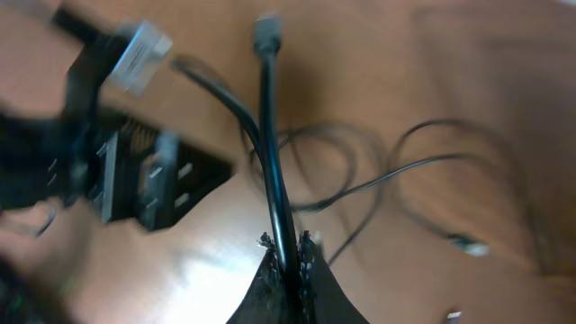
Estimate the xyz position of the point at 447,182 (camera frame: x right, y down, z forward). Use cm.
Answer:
(19.9, 2.6, 35.5)

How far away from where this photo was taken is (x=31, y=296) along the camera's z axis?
41.9 centimetres

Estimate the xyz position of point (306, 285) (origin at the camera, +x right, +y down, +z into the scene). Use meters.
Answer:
(0.005, 0.028, 0.066)

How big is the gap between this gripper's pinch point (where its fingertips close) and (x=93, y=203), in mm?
162

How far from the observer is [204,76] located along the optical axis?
438 millimetres

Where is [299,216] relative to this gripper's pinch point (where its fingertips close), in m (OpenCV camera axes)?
(0.018, 0.037, 0.283)

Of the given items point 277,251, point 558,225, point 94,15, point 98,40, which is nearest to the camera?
point 277,251

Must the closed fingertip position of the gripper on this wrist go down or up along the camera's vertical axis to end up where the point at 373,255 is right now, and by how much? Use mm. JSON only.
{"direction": "down", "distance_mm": 80}

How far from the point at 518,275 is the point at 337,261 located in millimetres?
200

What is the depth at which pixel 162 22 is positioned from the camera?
470 millimetres

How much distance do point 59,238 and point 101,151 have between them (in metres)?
0.349

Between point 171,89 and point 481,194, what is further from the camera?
point 171,89

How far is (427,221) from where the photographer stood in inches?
13.80

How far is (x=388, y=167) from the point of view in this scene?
37.0 centimetres

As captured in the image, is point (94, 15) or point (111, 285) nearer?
point (111, 285)

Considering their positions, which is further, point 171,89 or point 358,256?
point 171,89

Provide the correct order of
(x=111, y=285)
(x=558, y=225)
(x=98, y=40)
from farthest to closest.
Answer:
(x=111, y=285)
(x=558, y=225)
(x=98, y=40)

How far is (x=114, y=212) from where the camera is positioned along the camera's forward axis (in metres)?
0.182

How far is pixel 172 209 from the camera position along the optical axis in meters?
0.191

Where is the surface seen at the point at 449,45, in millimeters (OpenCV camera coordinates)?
(219, -154, 385)

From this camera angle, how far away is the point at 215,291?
0.378 meters

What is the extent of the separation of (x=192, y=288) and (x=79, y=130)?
274 millimetres

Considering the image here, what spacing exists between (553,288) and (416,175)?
0.183 m

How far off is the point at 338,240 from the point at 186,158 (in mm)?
242

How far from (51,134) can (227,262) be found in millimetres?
264

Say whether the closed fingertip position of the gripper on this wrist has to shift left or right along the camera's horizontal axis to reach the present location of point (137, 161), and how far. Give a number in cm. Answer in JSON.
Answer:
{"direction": "left", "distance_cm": 9.3}

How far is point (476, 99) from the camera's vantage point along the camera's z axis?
367 millimetres
